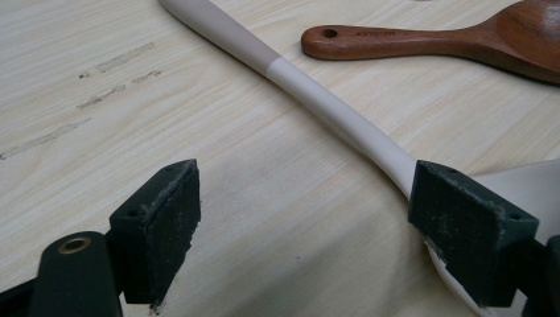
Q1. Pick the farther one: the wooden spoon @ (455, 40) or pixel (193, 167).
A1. The wooden spoon @ (455, 40)

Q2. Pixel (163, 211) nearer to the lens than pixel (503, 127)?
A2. Yes

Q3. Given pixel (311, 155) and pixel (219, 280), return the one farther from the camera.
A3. Pixel (311, 155)

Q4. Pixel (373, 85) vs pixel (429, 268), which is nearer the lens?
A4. Pixel (429, 268)

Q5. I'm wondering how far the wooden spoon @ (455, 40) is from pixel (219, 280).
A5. About 7.7 inches

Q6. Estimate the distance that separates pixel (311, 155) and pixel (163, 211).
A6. About 3.7 inches

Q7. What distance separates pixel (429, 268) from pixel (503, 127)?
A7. About 3.9 inches

